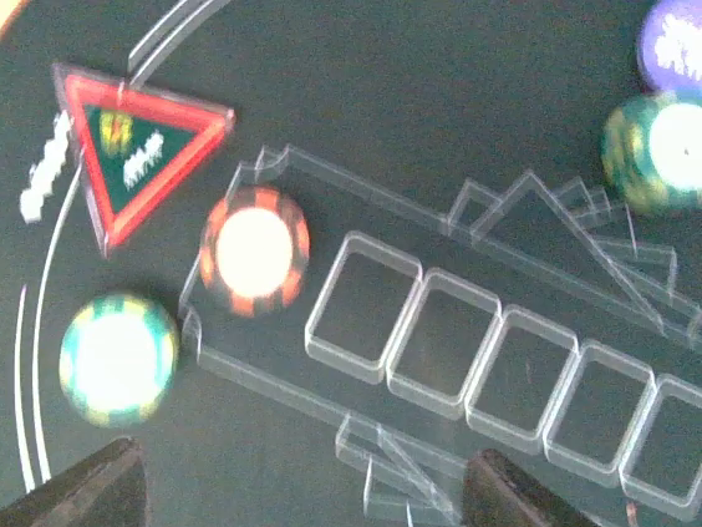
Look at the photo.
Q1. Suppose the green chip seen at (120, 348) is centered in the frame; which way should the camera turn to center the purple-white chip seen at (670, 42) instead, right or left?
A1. right

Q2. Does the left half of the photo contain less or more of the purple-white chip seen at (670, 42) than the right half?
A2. less

